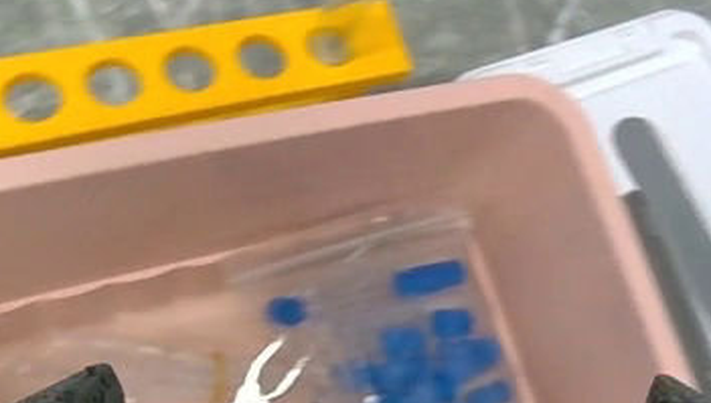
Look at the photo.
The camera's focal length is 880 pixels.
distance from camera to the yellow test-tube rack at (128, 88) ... 0.376 m
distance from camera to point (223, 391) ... 0.422 m
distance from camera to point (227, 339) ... 0.432 m
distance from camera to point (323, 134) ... 0.325 m
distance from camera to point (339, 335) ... 0.367 m
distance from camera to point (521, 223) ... 0.395 m
